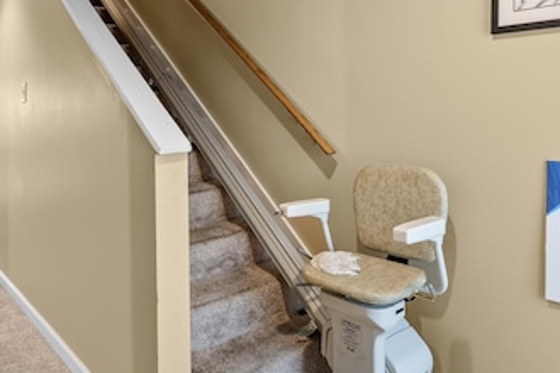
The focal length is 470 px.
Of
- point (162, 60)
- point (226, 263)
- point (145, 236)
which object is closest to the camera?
point (145, 236)

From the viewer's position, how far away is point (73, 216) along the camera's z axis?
2234 mm

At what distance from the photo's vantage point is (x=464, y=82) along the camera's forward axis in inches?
71.9

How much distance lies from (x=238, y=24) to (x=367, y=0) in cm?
92

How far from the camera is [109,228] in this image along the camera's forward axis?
1.92m

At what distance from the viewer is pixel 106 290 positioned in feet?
6.52

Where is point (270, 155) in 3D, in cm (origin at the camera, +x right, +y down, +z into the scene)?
(-6, -19, 262)

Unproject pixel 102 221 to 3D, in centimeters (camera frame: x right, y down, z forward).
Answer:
(-76, 14, 198)

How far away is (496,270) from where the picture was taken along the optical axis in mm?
1870

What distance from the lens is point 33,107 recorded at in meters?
2.69

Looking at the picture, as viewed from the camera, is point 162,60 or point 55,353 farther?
point 162,60

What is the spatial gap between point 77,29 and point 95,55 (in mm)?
310

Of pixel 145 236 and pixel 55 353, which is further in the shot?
pixel 55 353

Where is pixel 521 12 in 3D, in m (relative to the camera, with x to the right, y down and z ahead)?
(0.84, -0.62, 1.66)

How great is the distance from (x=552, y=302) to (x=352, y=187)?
865mm

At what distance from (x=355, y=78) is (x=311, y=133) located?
336mm

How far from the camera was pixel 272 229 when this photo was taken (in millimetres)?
2592

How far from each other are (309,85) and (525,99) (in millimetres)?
975

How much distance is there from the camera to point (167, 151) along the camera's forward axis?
155cm

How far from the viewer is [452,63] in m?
1.85

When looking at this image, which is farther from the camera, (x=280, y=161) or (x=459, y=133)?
(x=280, y=161)

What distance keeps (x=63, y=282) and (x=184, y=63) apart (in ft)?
5.35

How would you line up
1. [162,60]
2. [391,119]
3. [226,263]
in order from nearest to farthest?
[391,119] < [226,263] < [162,60]
